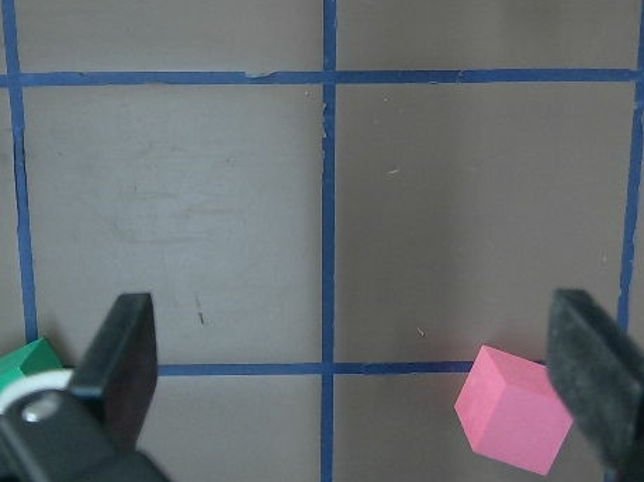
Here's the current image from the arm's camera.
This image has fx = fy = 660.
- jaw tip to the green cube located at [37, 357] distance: 43 cm
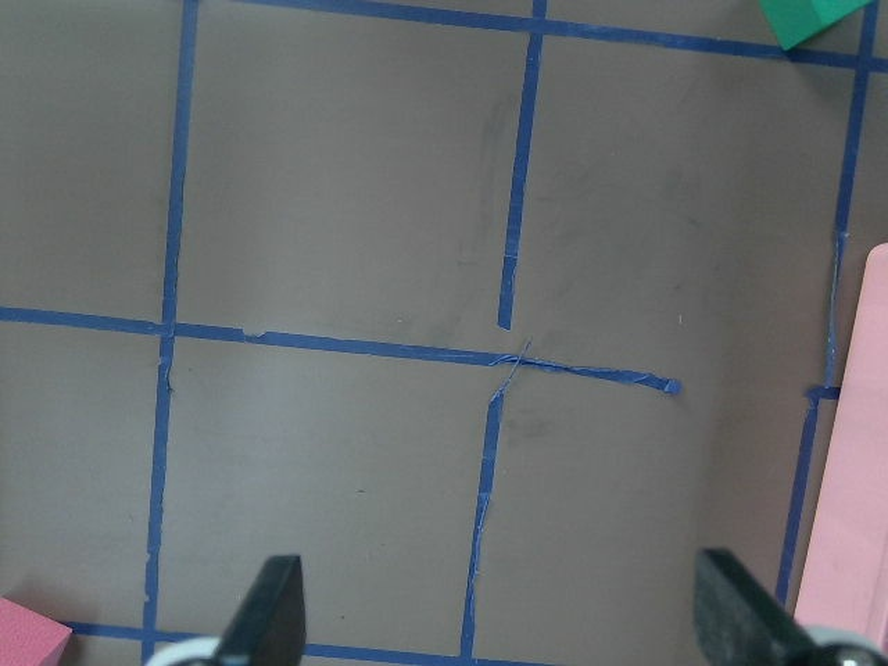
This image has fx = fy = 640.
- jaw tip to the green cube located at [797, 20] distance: 44 cm
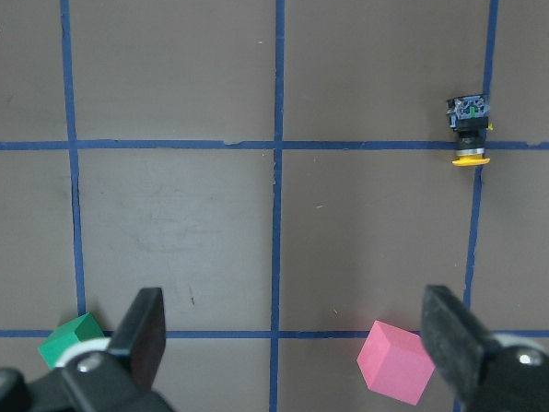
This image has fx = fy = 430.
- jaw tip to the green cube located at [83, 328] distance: 42 cm
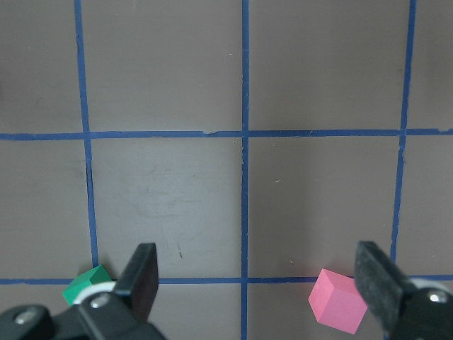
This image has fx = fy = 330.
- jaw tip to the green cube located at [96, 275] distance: 42 cm
